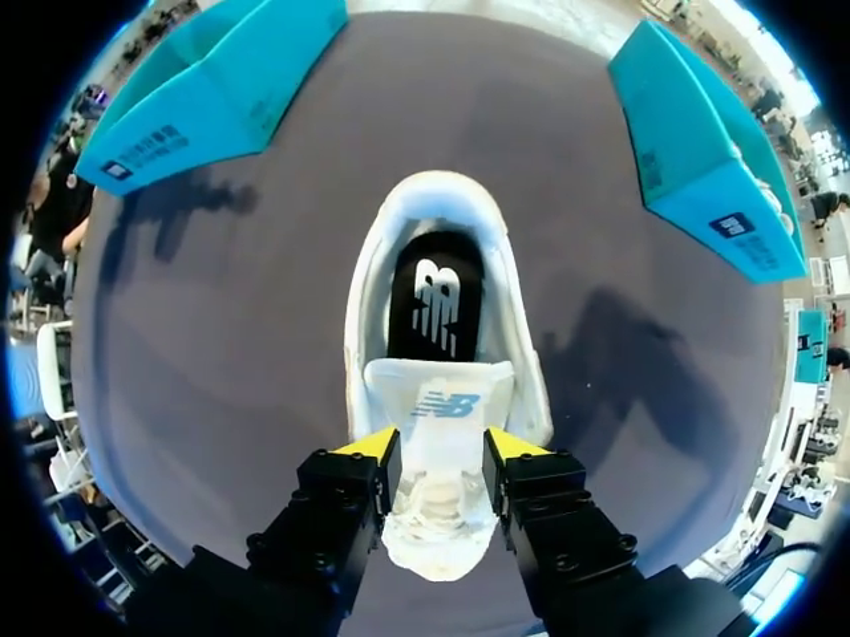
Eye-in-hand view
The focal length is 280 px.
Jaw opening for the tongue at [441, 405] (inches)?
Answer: 2.2 inches
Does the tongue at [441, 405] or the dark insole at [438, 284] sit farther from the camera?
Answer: The dark insole
